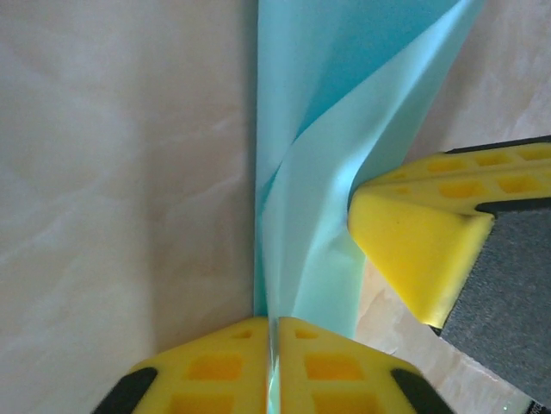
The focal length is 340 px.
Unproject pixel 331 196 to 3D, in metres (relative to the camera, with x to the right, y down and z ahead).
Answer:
(0.018, -0.004, 0.099)

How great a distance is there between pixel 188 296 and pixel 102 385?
2.5 centimetres

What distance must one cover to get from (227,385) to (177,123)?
0.169 ft

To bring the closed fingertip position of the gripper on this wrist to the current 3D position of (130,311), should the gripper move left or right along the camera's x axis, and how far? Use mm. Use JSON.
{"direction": "left", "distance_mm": 30}

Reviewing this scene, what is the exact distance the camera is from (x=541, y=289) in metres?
0.072

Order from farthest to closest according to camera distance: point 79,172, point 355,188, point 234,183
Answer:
point 355,188
point 234,183
point 79,172

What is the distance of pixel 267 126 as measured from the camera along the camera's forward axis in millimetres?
82

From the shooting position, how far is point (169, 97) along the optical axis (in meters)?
0.068

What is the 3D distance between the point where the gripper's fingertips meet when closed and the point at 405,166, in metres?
0.067

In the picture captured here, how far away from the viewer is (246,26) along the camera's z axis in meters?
0.076

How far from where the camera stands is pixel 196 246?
78 mm

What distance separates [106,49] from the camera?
60 mm

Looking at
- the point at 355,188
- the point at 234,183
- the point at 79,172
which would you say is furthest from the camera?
the point at 355,188

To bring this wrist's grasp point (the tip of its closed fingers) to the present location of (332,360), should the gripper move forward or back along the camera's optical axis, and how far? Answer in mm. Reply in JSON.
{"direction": "back", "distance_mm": 21}

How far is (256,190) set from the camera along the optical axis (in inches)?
3.33

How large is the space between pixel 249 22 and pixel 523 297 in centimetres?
8.7

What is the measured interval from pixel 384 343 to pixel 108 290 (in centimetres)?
11.1

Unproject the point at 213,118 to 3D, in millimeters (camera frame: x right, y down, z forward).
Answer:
(-12, -20, 75)

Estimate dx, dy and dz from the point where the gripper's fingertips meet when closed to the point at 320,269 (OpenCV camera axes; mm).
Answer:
(15, -16, 9)

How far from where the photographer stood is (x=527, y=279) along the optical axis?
72mm

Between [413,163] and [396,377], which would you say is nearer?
[396,377]

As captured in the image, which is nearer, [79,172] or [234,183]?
[79,172]

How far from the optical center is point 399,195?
3.57 inches

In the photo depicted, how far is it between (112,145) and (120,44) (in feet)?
0.060

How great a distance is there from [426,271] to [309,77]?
0.057 m

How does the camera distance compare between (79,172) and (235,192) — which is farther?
(235,192)

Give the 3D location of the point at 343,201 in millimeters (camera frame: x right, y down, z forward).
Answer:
(22, -3, 102)
